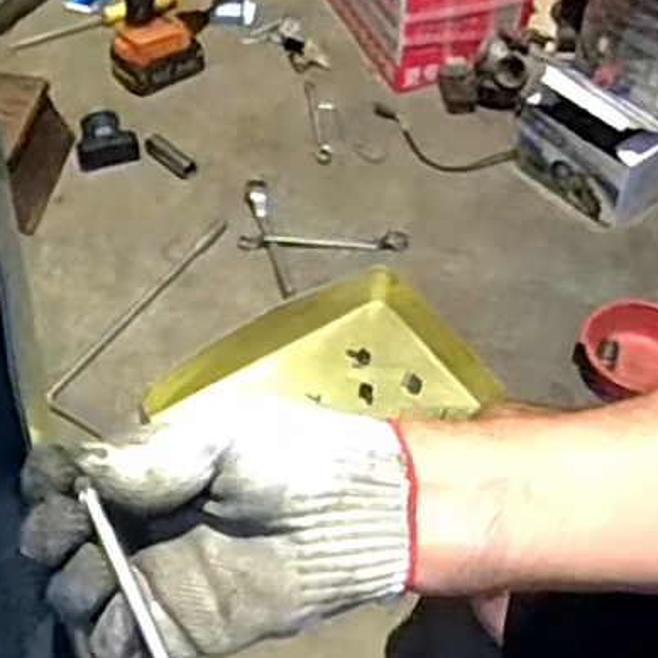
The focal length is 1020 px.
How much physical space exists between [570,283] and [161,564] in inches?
35.59

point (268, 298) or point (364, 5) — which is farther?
point (364, 5)

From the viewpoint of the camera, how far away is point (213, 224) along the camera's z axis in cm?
123.3

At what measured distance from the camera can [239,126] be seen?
1.379 metres

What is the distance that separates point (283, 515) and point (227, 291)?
0.823 meters

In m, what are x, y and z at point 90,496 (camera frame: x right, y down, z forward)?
(-0.080, 0.056, 0.343)

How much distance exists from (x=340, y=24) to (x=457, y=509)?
4.332 ft

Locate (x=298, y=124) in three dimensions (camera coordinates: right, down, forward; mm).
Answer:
(-41, -278, 1390)

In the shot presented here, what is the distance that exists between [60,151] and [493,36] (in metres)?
0.611

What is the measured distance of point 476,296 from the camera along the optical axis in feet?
3.897

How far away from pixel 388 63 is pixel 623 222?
0.412 meters

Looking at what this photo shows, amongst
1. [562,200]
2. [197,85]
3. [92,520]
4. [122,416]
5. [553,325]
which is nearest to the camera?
[92,520]

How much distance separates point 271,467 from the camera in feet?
1.160

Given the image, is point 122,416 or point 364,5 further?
point 364,5

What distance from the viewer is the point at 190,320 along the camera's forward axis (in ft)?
3.715

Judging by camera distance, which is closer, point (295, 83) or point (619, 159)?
point (619, 159)

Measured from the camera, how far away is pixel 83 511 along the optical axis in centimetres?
33.9

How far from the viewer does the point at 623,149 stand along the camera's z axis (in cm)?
118.5

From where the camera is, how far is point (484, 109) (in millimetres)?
1418

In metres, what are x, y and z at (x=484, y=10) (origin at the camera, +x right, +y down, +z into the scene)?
(0.212, -0.433, 1.392)

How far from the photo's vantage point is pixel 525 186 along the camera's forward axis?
1.298 metres

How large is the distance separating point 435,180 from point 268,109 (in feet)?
0.873

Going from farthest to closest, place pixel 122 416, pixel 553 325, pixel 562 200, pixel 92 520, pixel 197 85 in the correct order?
1. pixel 197 85
2. pixel 562 200
3. pixel 553 325
4. pixel 122 416
5. pixel 92 520
